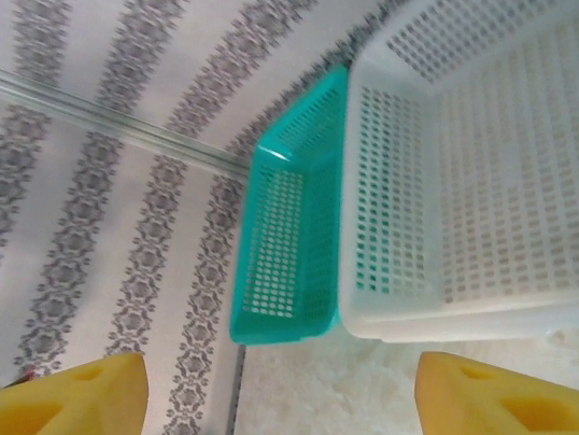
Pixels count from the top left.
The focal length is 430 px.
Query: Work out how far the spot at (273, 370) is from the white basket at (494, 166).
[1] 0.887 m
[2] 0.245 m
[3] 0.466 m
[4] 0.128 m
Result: 3
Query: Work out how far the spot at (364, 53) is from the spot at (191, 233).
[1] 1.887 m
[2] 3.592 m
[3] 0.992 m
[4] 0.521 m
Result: 4
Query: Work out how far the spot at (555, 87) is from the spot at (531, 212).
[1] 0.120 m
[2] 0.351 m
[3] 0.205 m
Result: 1
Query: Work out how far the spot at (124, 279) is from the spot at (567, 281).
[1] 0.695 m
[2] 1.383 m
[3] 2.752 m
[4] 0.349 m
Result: 1
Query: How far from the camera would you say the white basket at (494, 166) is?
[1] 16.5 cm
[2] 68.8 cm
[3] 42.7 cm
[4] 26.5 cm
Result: 3
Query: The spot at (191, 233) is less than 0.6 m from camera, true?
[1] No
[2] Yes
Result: 1
